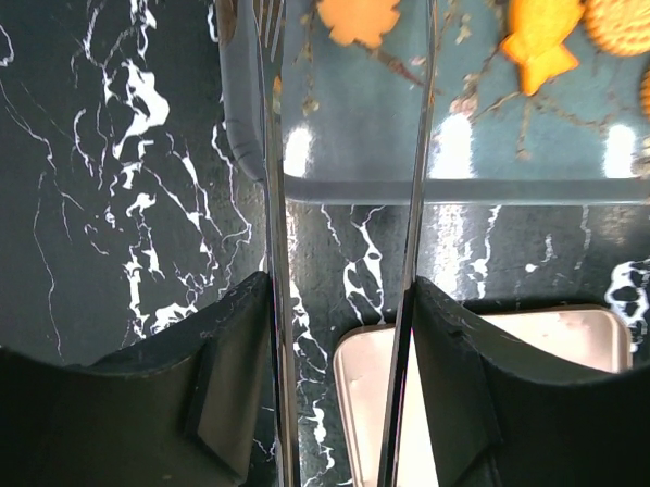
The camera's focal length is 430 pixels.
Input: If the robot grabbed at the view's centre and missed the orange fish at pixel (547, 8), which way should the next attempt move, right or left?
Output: right
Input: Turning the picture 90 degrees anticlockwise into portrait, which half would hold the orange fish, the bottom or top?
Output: top
